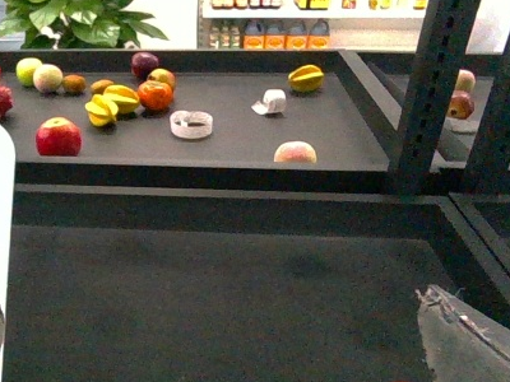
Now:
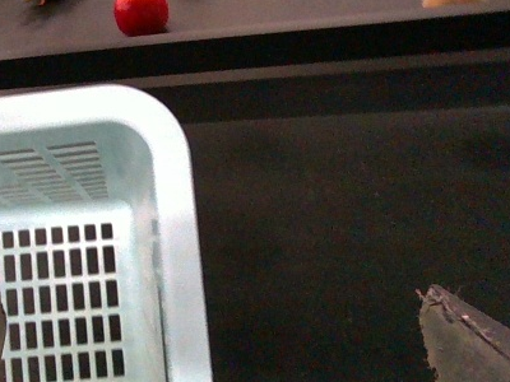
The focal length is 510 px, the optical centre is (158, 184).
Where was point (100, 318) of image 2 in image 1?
out of view
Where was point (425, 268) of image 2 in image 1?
[246, 343]
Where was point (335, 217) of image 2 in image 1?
[185, 303]
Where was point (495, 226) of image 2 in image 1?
[301, 316]
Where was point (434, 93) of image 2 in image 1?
[269, 220]
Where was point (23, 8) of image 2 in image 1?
out of view
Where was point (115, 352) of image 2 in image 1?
out of view
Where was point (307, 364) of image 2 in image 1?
out of view
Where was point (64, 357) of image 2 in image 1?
out of view
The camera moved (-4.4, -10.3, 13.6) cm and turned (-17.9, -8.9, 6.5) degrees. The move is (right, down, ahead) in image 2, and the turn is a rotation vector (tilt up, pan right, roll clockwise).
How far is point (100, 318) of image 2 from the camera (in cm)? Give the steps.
Match in image 1: out of view, so can't triangulate
Estimated depth ≈ 41.6 cm
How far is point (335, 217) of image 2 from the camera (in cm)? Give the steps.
Match in image 1: (185, 303)
Lens distortion: small
With the camera's turn undone = (185, 303) rotated by (17.9, 8.9, -6.5) degrees = (269, 134)
Shift in y = 134 − 217 = -83 px
Pixels from centre = 134 − 184 = -50 px
Depth = (focal length × move down − pixels from centre × move ahead) ÷ shift = (510 × (-10.3) − (-50) × 13.6) ÷ (-83) = (-5253 − (-680)) ÷ (-83) = -4573 ÷ (-83) = 55.1 cm
